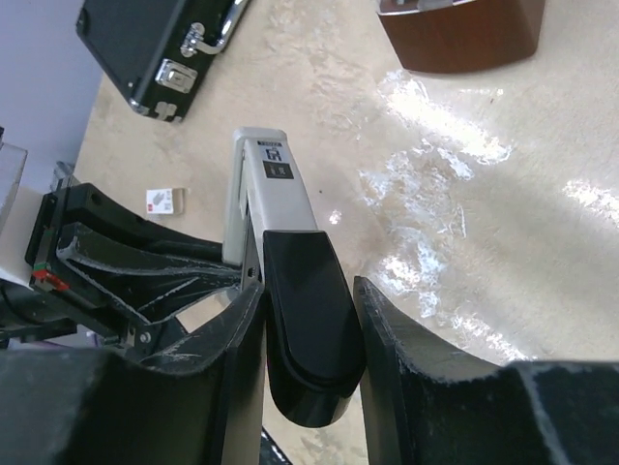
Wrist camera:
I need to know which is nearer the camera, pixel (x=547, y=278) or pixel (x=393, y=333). pixel (x=393, y=333)
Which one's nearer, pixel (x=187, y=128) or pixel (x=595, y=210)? pixel (x=595, y=210)
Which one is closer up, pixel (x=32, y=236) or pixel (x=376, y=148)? pixel (x=32, y=236)
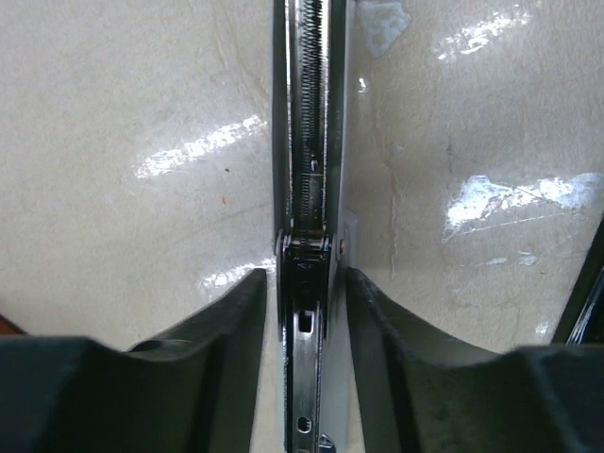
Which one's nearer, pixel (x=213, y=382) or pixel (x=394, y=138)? pixel (x=213, y=382)
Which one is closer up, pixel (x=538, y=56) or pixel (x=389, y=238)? pixel (x=538, y=56)
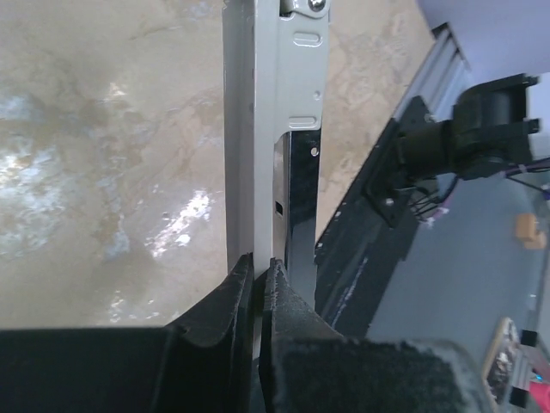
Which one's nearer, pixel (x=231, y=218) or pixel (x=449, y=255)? pixel (x=231, y=218)
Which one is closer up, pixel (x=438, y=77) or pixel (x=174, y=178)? pixel (x=174, y=178)
